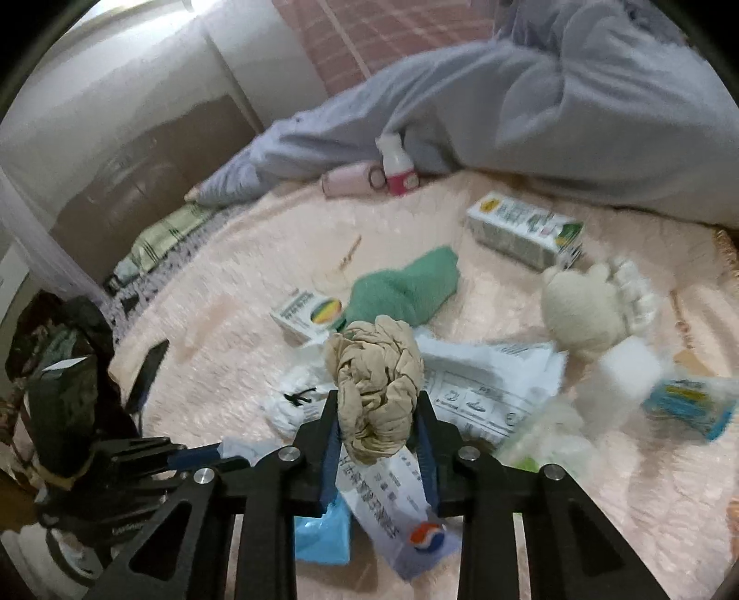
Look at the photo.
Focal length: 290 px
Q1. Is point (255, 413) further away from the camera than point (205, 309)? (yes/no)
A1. No.

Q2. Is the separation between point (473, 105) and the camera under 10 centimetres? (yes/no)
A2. No.

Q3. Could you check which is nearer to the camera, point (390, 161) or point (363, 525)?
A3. That's point (363, 525).

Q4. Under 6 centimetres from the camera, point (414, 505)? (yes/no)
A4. No.

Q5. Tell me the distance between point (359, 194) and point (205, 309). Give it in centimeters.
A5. Just about 34.0 centimetres.

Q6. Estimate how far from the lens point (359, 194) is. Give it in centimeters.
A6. Maybe 46.8 centimetres.

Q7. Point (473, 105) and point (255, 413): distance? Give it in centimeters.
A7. About 41.1 centimetres apart.

